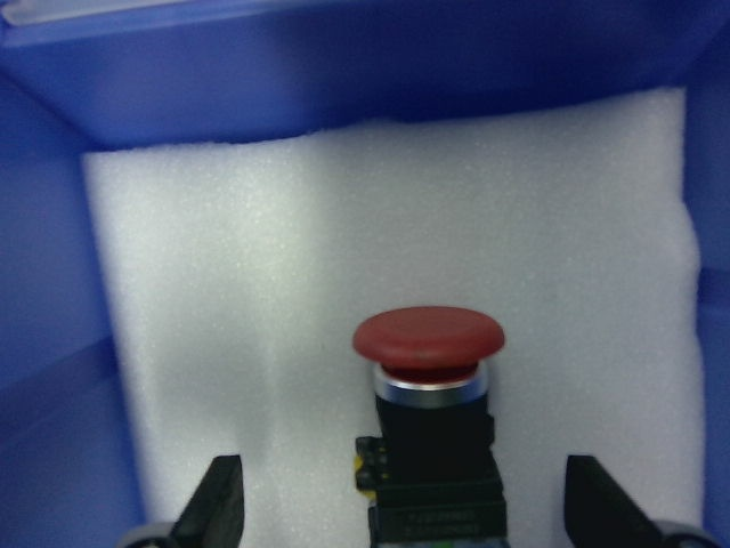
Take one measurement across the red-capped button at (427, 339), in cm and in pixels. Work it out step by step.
Real size ≈ 3.8 cm
Edge pixels: (354, 339), (504, 339)
Apparent size = 504 - 354 = 150 px
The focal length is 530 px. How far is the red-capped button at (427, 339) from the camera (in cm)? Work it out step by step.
Depth = focal length * real size / apparent size = 530 * 3.8 / 150 = 13.4 cm
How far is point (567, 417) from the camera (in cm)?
16.1
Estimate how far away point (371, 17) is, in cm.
11.6
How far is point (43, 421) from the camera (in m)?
0.13
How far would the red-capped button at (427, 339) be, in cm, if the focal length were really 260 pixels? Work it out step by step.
Depth = focal length * real size / apparent size = 260 * 3.8 / 150 = 6.6 cm
